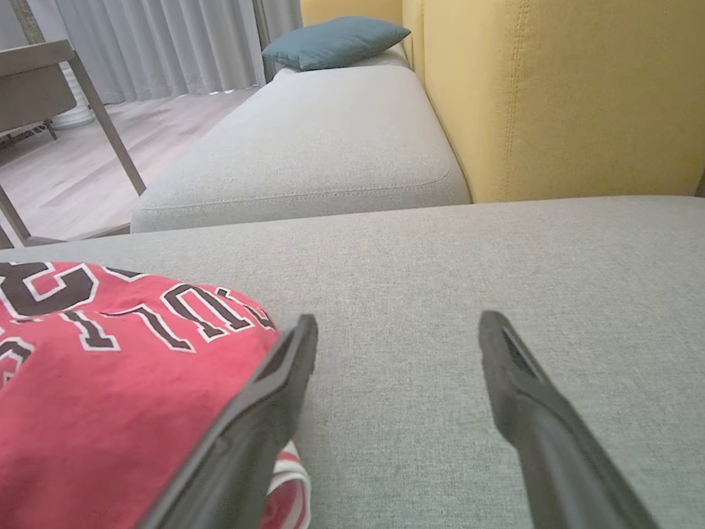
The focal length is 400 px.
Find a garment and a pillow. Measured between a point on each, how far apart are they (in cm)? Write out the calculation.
Garment: at (59, 369), depth ≈ 13.7 cm
Pillow: at (323, 46), depth ≈ 149.3 cm
Difference in the image plane ≈ 96.6 cm
Depth difference = 149.3 - 13.7 = 135.6 cm
Distance = √(difference in the image plane² + depth difference²) = √(96.6² + 135.6²) = 166.5 cm
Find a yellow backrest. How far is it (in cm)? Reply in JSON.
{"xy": [577, 59], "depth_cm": 45.5}
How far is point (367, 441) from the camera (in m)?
0.214
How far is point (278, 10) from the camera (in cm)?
313.2
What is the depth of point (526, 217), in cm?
41.2
